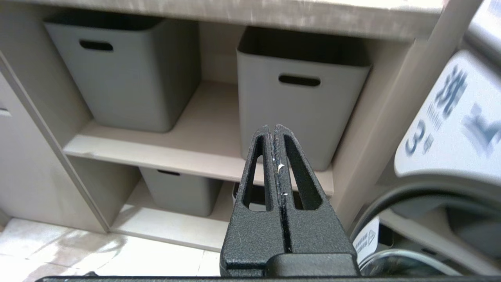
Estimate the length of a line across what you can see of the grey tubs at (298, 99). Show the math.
Physical size ≈ 23.8 cm
Edge pixels: (238, 92), (354, 106)
Apparent size = √((354 - 238)² + (106 - 92)²) = 117 px
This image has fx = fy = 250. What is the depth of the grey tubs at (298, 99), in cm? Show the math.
Distance = focal length × physical size / apparent size = 250 × 23.8 / 117 = 50.9 cm
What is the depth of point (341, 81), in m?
0.47
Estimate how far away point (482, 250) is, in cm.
19.0
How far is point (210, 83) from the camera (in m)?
0.93
